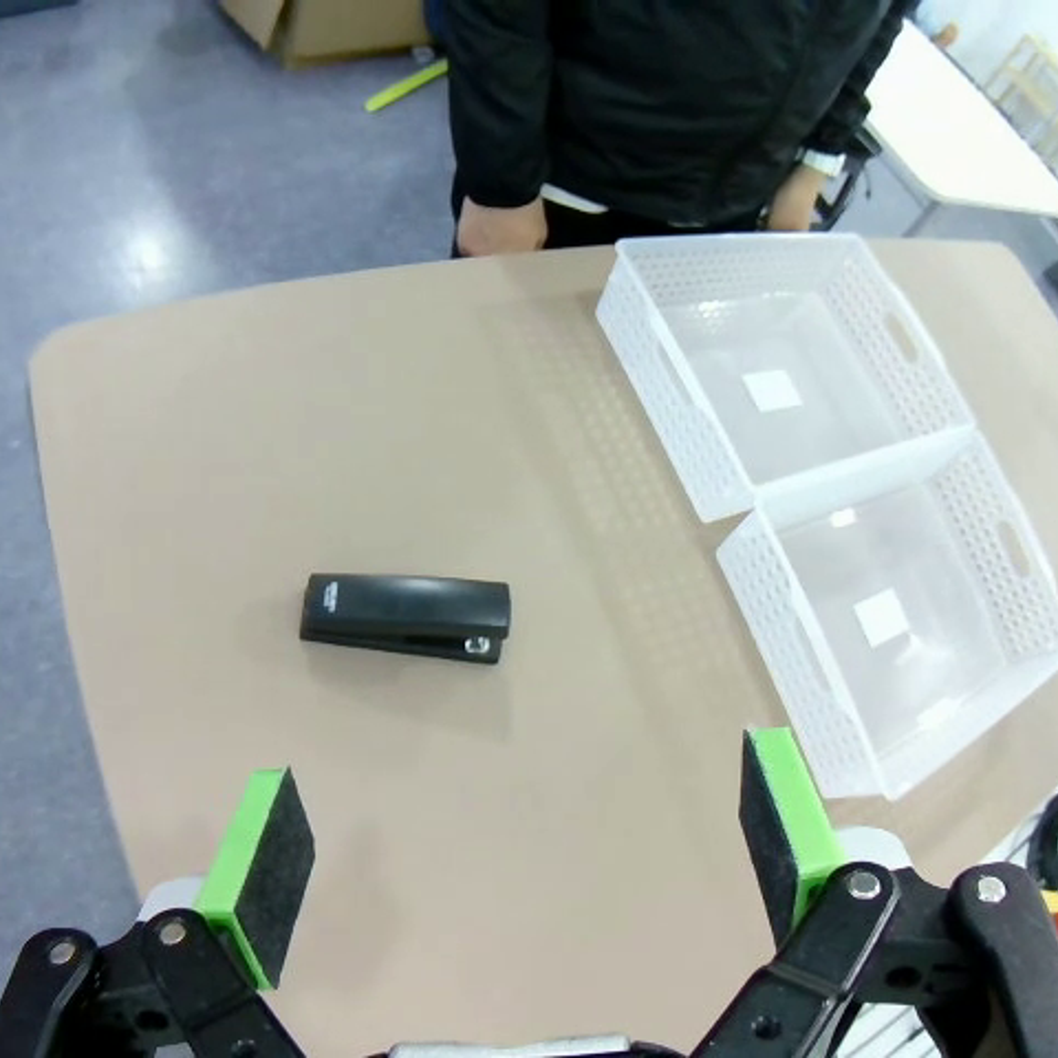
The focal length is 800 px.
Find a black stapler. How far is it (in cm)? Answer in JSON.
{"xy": [404, 618], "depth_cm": 42.7}
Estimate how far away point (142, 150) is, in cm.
176.1
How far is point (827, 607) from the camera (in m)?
0.558
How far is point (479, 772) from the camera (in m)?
0.452
